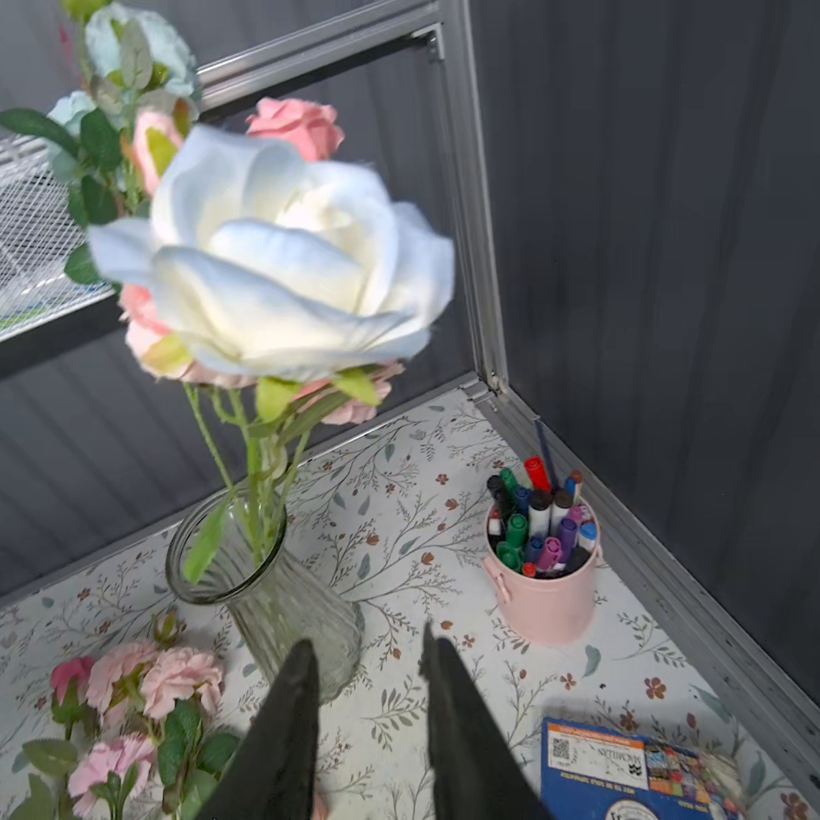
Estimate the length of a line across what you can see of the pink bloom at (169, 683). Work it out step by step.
True span ≈ 7.7 cm
Opposite edges: (141, 686), (221, 679)
Span in the image = sqrt((221 - 141)^2 + (686 - 679)^2) = 80 px
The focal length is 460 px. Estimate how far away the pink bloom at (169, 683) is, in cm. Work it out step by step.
Distance from the camera = focal length * true span / span in the image = 460 * 7.7 / 80 = 44.3 cm
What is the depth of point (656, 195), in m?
0.33
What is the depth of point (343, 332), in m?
0.11
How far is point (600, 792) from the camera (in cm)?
33.4
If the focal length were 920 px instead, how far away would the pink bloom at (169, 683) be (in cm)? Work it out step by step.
Distance from the camera = focal length * true span / span in the image = 920 * 7.7 / 80 = 88.5 cm
